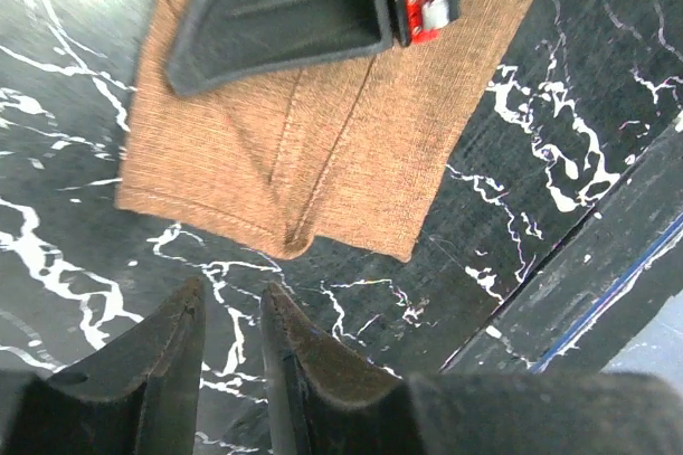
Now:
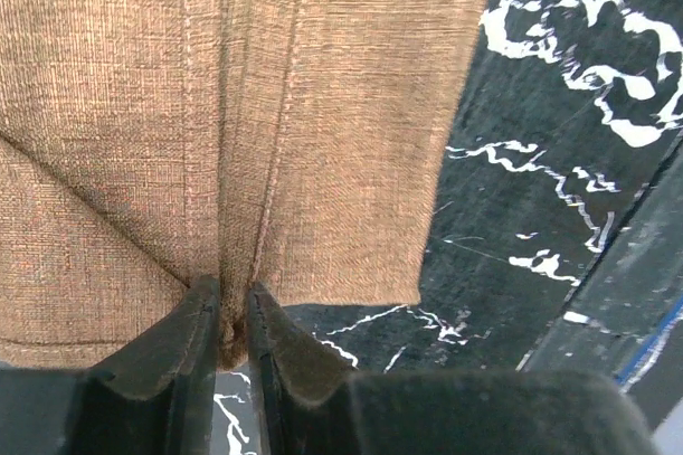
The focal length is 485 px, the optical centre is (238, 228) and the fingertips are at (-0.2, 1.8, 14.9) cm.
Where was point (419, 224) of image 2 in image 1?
[428, 196]
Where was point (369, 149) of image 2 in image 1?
[404, 134]
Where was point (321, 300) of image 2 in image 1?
[347, 236]
